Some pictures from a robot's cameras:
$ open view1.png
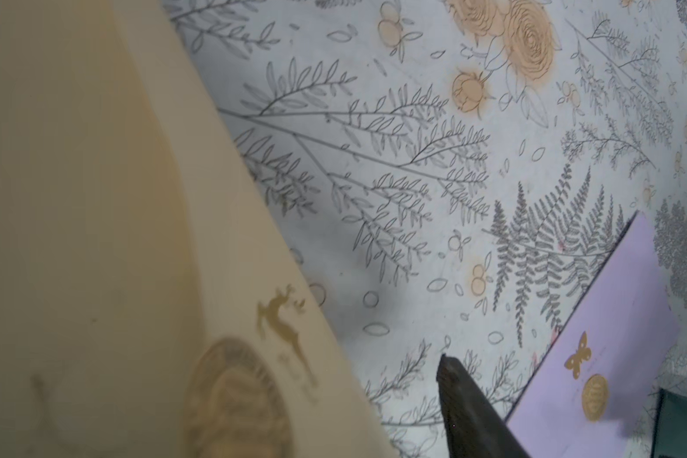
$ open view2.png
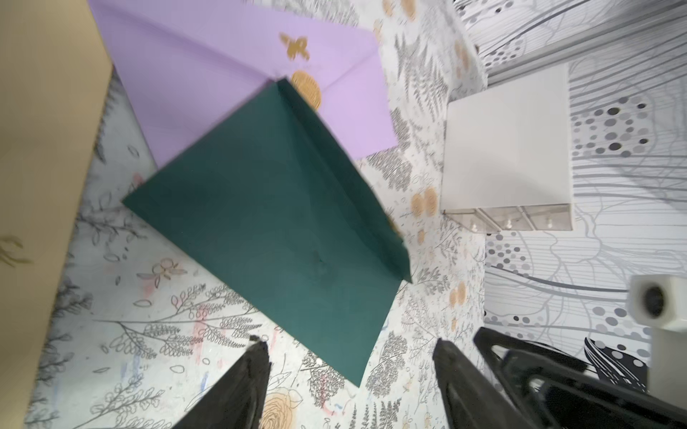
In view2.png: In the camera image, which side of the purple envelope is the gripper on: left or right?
Right.
